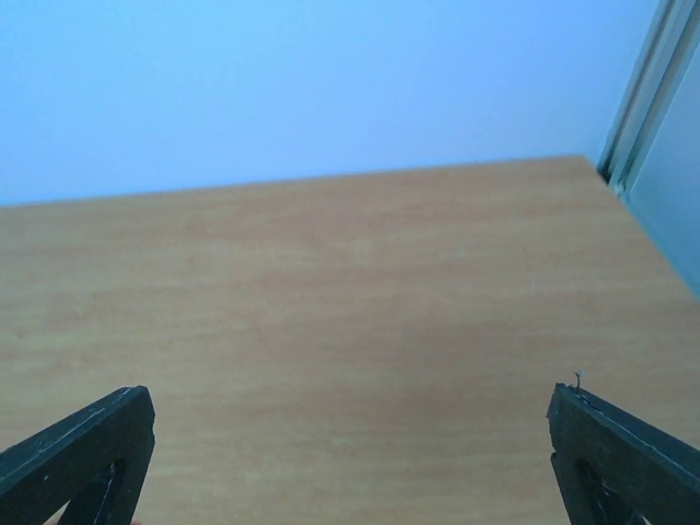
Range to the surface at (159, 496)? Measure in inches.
10.0 in
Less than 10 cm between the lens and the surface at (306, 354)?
no
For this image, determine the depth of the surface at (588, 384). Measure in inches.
11.0 in
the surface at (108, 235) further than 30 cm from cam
yes
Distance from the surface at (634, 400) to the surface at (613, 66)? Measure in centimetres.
31.3 cm
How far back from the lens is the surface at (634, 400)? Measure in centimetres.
26.9 cm
